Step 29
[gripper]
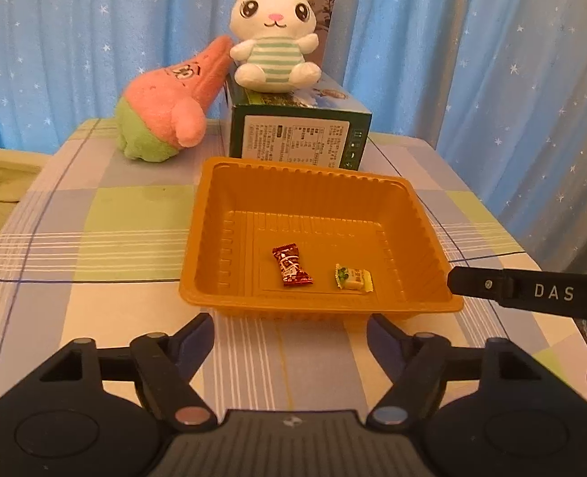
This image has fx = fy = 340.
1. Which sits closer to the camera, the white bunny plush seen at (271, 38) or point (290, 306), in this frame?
point (290, 306)
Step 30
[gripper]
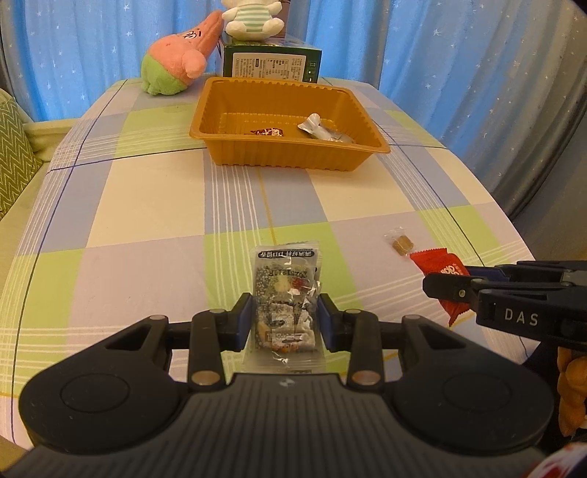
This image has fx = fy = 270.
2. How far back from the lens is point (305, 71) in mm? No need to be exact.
507
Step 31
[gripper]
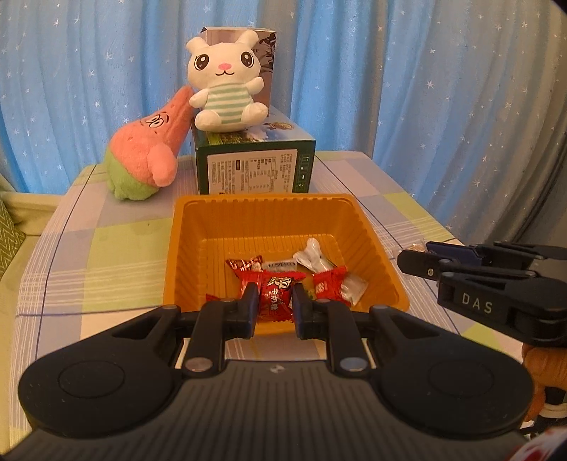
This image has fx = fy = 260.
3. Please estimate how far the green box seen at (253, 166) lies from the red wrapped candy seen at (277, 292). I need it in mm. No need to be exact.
312
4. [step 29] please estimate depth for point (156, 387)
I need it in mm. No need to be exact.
68
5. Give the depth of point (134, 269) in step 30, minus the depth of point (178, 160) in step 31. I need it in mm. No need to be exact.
-344
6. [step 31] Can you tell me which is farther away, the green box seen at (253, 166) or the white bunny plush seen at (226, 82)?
green box
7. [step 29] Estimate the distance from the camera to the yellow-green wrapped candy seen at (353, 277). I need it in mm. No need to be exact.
374
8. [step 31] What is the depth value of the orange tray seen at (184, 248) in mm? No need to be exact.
317
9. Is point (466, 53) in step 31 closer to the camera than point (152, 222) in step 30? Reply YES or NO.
NO
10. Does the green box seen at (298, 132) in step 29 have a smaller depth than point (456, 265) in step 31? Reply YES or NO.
NO
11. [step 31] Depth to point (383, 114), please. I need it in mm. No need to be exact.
719
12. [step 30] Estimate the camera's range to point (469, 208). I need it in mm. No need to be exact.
402
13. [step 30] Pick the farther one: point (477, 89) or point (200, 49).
point (477, 89)
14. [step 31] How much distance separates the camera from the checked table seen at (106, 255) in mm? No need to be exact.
349
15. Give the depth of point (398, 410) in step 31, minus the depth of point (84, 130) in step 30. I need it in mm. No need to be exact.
-360
